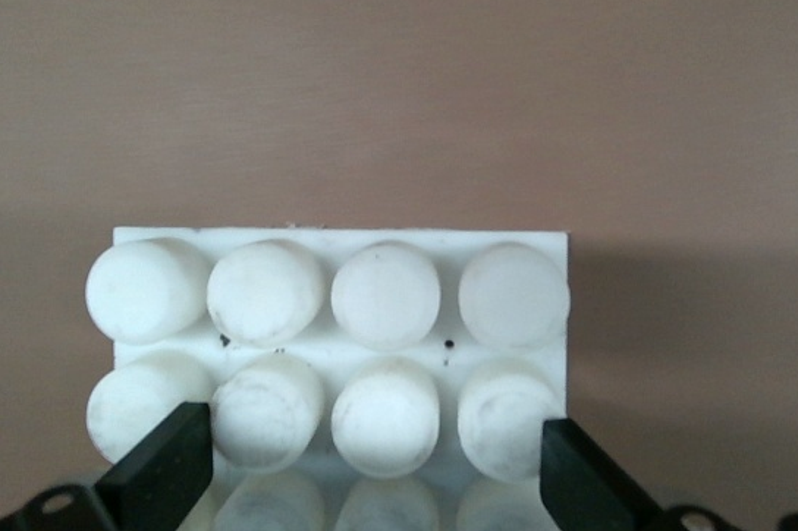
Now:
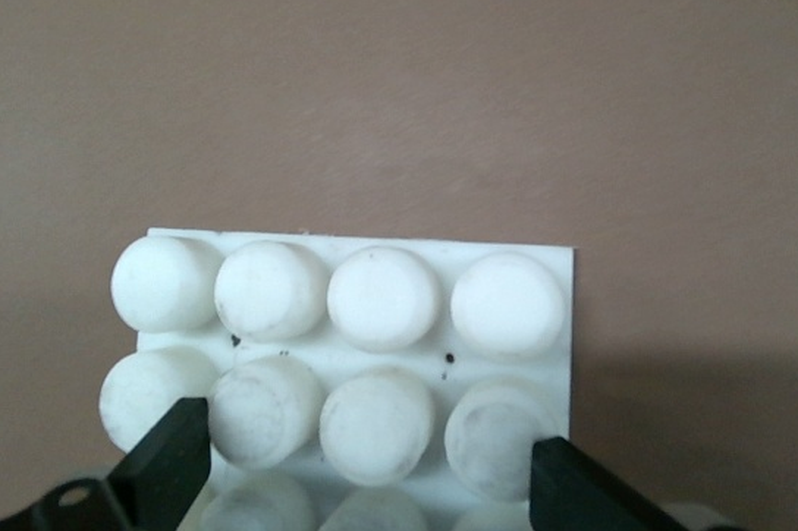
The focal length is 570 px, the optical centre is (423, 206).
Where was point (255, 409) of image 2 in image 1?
moved
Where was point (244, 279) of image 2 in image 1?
moved
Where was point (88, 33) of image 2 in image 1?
out of view
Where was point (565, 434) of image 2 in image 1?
on the gripper
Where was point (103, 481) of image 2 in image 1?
on the gripper
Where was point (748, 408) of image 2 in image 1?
out of view
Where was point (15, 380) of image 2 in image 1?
out of view
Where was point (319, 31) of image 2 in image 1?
out of view
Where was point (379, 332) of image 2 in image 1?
moved
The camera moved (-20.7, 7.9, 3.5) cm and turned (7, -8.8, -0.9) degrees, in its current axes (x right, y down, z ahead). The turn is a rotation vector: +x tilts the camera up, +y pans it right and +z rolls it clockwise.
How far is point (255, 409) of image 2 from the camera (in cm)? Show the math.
Match in image 1: it moved, so can't triangulate
Depth by eye ≈ 14.2 cm
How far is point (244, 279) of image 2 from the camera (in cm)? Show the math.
Match in image 1: it moved, so can't triangulate
Depth by eye ≈ 14.8 cm
